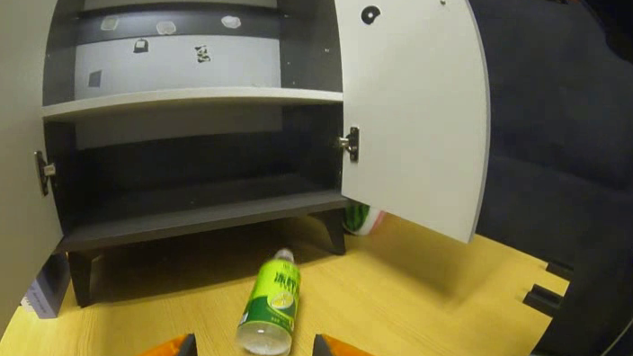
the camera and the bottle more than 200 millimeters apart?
yes

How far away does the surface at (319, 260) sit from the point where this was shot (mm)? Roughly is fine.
500 millimeters

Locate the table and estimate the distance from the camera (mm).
(446, 294), 404 millimeters

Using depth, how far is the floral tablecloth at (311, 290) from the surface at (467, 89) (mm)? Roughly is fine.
no floral tablecloth in this image

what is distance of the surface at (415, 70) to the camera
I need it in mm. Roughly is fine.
336 millimeters

